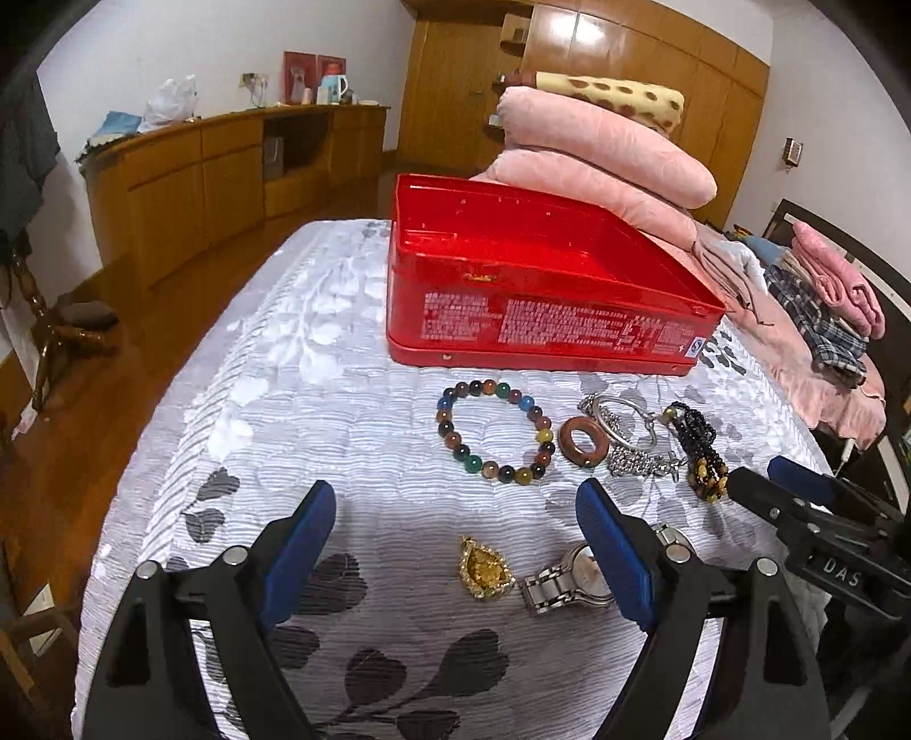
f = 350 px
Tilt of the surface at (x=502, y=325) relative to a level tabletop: 89°
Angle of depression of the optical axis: 41°
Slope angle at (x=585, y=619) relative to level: 0°
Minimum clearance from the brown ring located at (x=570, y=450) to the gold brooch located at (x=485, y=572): 65 millimeters
